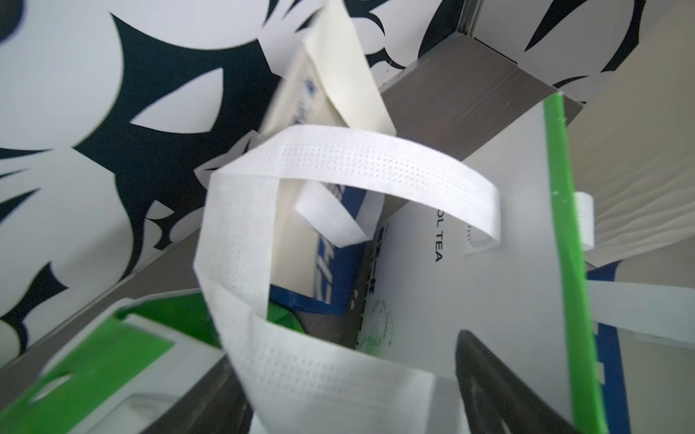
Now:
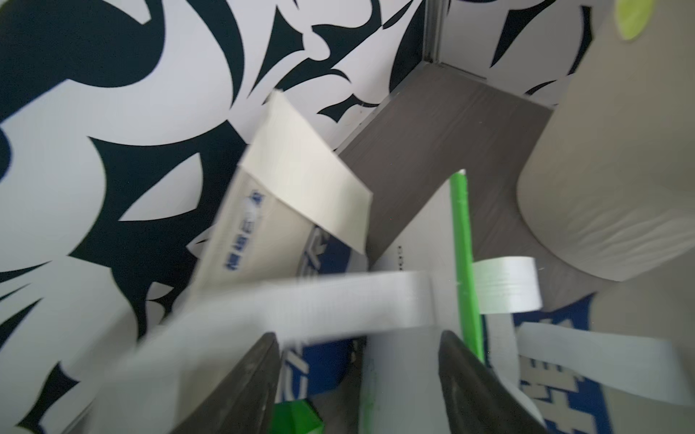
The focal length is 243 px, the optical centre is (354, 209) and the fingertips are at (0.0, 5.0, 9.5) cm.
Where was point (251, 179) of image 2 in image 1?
[310, 65]
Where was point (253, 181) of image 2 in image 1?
[311, 67]
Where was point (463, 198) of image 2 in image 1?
[562, 117]
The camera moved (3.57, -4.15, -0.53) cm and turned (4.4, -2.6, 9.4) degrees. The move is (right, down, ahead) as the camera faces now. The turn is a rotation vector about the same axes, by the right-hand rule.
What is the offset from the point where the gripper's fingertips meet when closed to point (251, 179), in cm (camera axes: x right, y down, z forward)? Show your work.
Match in image 1: (310, 65)
Lens distortion: small, but non-square pixels can throw off triangulation
Depth by eye ≈ 16.0 cm
Right of the camera ≈ -6.8 cm
Down from the camera ≈ -1.8 cm
Offset = (right, down, depth) - fingertips = (-6.8, -1.8, 16.0) - (0.0, 5.0, 9.5) = (-6.8, -6.8, 6.5) cm
Is that point where the fingertips would close? no
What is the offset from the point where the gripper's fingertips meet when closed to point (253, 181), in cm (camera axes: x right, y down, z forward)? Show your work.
Match in image 1: (311, 67)
Lens distortion: small, but non-square pixels can throw off triangulation
Depth by eye ≈ 16.2 cm
Right of the camera = (x - centre x) × depth / focal length = (253 - 354) × 16.2 / 243 = -6.7 cm
Down from the camera = (y - centre y) × depth / focal length = (181 - 209) × 16.2 / 243 = -1.9 cm
Offset = (right, down, depth) - fingertips = (-6.7, -1.9, 16.2) - (0.0, 5.0, 9.5) = (-6.7, -6.9, 6.7) cm
Is that point where the fingertips would close? no
